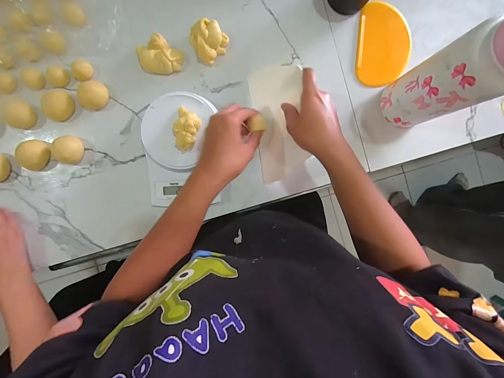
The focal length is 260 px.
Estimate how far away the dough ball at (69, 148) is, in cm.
43.8
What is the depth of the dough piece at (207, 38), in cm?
44.9
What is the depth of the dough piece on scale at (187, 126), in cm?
41.9
